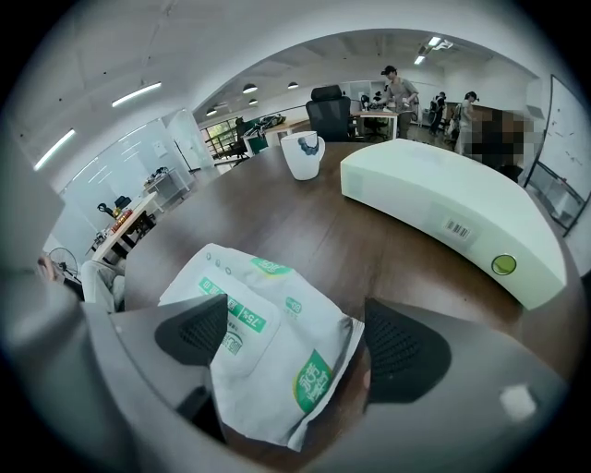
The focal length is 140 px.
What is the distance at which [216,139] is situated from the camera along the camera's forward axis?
4029 millimetres

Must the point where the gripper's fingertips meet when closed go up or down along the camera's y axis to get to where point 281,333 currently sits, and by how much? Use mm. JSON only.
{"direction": "down", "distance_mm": 18}

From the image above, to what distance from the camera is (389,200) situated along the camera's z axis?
0.524ft

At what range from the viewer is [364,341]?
92 mm

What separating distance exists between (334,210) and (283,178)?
0.186 metres

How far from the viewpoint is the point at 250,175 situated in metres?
0.425

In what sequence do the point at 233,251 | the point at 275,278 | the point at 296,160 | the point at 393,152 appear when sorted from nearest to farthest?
the point at 275,278 < the point at 233,251 < the point at 393,152 < the point at 296,160

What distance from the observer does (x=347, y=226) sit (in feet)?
0.602

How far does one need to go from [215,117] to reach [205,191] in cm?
625.0

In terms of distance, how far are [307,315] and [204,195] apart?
1.580ft

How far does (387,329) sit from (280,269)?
0.301 ft

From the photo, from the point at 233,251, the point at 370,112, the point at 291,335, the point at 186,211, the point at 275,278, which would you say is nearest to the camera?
the point at 291,335

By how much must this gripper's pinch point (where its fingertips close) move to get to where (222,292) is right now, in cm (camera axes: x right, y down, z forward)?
(-6.0, 0.2, 0.5)

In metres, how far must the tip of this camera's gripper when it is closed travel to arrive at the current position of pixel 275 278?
0.019

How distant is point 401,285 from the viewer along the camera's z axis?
11.5 centimetres

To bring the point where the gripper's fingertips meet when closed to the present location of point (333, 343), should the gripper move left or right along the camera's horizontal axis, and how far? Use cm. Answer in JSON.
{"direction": "right", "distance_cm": 3.2}

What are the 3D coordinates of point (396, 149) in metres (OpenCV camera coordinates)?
(0.177, -0.145, 0.193)

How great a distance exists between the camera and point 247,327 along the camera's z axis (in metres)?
0.090

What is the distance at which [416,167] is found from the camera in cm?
13.7

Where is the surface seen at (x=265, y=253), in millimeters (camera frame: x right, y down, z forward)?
(-41, 29, 181)

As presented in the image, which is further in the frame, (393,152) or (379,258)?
(393,152)

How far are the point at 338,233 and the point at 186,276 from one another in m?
0.192

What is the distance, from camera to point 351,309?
0.371 ft

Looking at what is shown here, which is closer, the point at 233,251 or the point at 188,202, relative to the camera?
the point at 233,251

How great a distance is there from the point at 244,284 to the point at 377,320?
4.10 inches

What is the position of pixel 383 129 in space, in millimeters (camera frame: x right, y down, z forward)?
(2413, -2814, 2957)

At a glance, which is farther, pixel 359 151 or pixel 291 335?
pixel 359 151
